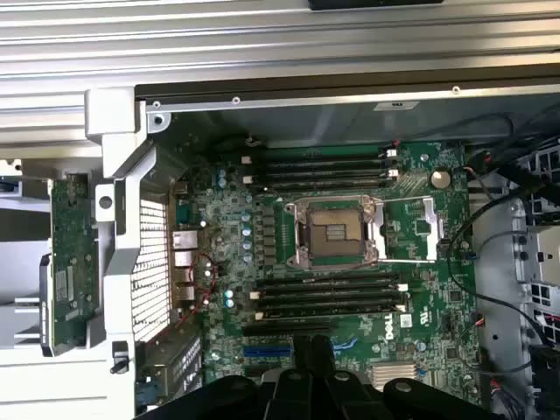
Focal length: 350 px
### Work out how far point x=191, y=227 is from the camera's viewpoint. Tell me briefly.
From the lens, point x=191, y=227 is about 353mm away.

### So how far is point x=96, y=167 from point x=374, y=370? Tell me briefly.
Measured point to point, point x=96, y=167 and point x=374, y=370 are 368mm apart.

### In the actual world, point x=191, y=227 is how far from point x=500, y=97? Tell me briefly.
The real-world distance between point x=191, y=227 and point x=500, y=97 is approximately 283mm.

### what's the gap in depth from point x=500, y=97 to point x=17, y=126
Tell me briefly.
Seen from the camera, point x=17, y=126 lies further off than point x=500, y=97 by about 169mm.

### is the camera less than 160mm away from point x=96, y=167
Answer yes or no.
No.

